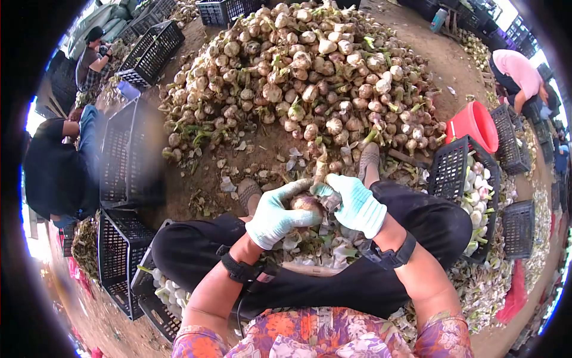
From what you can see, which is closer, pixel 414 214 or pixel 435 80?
pixel 414 214

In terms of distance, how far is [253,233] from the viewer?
251 millimetres

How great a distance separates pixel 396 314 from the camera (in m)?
0.492

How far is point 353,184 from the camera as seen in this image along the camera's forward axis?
0.820 feet

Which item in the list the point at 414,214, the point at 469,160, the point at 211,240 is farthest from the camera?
the point at 469,160

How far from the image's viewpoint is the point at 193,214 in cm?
63.1

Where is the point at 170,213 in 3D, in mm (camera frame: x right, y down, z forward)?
(-558, 121, 623)

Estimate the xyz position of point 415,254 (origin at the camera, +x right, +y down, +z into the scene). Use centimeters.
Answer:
(16.7, 10.4, 22.1)

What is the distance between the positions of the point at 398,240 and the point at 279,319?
22.1 centimetres

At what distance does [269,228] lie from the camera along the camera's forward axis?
25.0cm

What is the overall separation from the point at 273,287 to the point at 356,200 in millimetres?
252

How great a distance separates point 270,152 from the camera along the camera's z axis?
0.654 metres

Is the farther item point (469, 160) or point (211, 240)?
point (469, 160)

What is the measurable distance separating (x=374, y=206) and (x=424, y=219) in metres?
0.218

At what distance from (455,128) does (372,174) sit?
525 millimetres

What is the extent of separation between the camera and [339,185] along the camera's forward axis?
0.856 feet

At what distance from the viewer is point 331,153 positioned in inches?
25.81

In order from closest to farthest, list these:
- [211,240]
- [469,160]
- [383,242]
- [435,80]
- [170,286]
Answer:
[383,242], [211,240], [170,286], [469,160], [435,80]

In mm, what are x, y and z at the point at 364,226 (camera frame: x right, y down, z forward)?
(86, 58, 242)

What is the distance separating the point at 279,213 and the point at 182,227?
0.227 meters

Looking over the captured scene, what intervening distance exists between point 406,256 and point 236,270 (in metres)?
0.250

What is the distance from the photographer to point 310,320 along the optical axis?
0.766ft

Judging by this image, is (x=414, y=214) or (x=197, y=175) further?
(x=197, y=175)
